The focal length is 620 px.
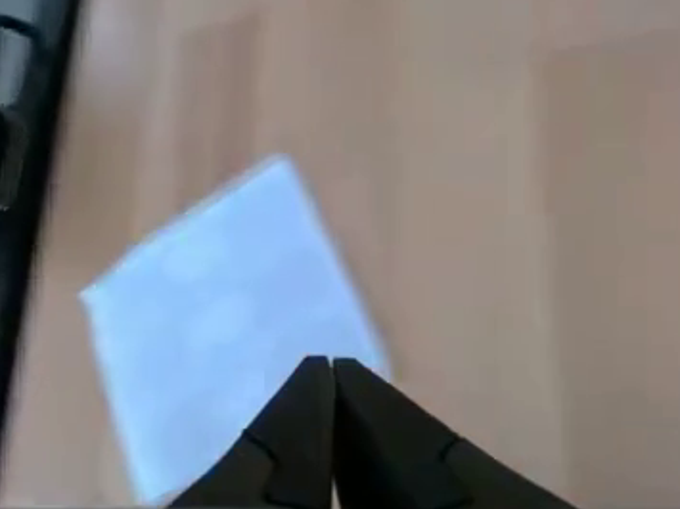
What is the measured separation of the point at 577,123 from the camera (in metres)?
0.183

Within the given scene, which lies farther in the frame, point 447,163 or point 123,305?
point 123,305

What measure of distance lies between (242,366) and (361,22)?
0.412ft

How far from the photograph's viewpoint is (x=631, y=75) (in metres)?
0.183

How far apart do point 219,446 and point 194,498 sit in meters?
0.132

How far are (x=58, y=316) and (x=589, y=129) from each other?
7.40 inches

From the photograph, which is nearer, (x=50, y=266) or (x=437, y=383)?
(x=437, y=383)

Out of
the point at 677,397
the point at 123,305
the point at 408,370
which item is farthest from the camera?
the point at 123,305

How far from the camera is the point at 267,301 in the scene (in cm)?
19.5

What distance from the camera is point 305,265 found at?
0.195 meters

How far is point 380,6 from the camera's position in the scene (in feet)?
0.726

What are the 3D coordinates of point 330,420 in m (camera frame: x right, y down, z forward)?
(-0.001, 0.021, 0.079)

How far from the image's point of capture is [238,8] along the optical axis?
245 mm

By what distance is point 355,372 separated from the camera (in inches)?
3.87

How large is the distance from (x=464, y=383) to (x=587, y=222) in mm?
54

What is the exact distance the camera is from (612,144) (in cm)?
17.8

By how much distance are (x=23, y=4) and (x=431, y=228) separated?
23.9 cm

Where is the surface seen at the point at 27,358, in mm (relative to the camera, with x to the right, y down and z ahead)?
(-117, 39, 221)

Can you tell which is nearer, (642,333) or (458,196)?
(642,333)

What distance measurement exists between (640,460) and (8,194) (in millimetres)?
232

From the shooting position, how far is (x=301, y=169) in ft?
0.685

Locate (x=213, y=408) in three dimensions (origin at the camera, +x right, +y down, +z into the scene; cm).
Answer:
(-4.0, 4.8, 18.8)

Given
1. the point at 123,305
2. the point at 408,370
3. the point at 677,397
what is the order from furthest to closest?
the point at 123,305
the point at 408,370
the point at 677,397
